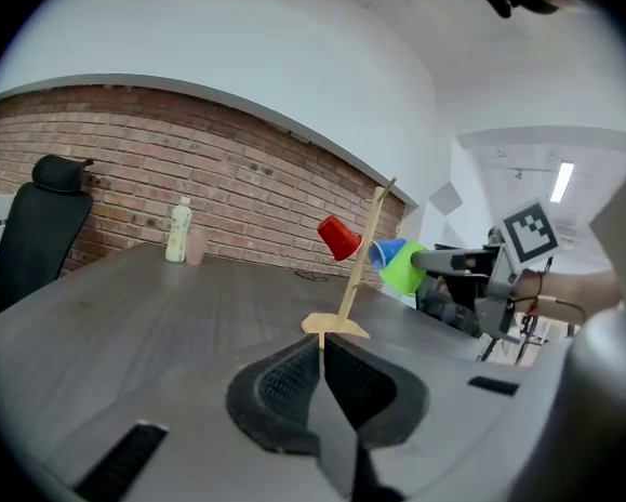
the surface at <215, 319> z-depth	281 mm
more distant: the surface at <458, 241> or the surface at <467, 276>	The surface at <458, 241>
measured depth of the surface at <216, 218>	670 mm
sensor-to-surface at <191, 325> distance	238 mm
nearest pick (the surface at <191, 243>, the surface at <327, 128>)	The surface at <191, 243>
